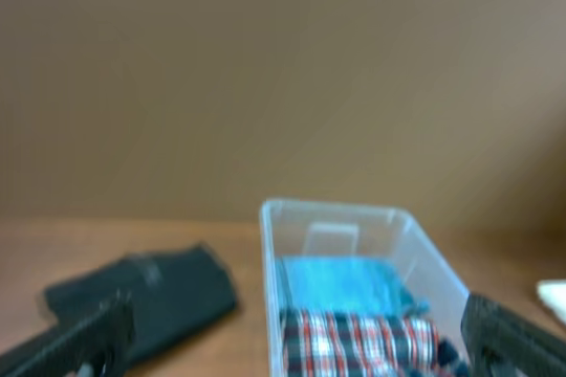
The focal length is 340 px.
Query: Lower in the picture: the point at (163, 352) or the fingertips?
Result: the point at (163, 352)
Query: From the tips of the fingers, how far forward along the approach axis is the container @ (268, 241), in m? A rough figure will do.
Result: roughly 0.33m
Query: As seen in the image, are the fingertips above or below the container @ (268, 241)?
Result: below
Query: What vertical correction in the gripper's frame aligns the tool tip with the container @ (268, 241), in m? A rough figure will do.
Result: down: 0.21m
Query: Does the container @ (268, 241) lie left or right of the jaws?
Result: left
